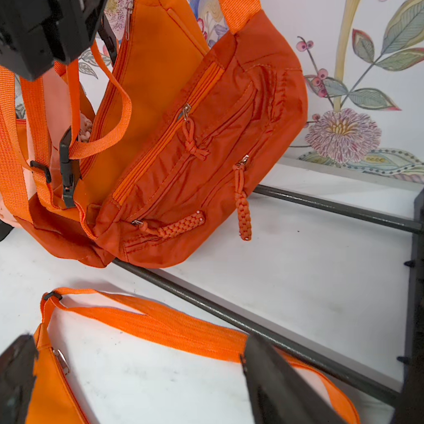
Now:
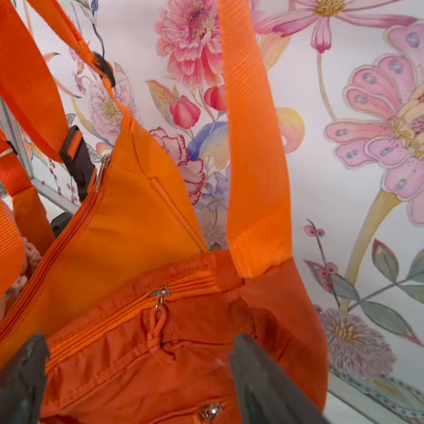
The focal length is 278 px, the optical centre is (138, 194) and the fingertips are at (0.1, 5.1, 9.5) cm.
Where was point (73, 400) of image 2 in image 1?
[154, 201]
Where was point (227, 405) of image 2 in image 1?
[253, 150]
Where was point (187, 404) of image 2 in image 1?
[227, 170]
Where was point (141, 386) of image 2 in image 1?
[194, 180]
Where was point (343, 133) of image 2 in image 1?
out of view
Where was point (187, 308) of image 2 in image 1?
[206, 106]
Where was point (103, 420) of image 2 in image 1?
[177, 212]
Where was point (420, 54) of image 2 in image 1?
out of view
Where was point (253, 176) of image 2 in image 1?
out of view
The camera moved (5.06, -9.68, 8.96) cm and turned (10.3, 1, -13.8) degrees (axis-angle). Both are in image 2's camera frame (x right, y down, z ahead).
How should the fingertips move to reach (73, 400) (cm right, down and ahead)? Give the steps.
Match in image 1: (154, 201)
Lens distortion: small, but non-square pixels can throw off triangulation
Depth by eye ~ 24.2 cm
Right of the camera ~ -5.7 cm
Down from the camera ~ 16.7 cm
From the fingertips = (right, down, depth) - fingertips = (-5.7, 16.7, 24.2) - (0.1, 5.1, 9.5) = (-5.8, 11.6, 14.7) cm
Is that point where the fingertips would close? no
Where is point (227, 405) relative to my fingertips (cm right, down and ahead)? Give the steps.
Match in image 1: (253, 150)
Lens distortion: small, but non-square pixels can throw off triangulation
Depth by eye ~ 20.3 cm
Right of the camera ~ 6.6 cm
Down from the camera ~ 14.4 cm
From the fingertips = (right, down, depth) - fingertips = (6.6, 14.4, 20.3) - (0.1, 5.1, 9.5) = (6.5, 9.3, 10.8) cm
Is that point where the fingertips would close? no
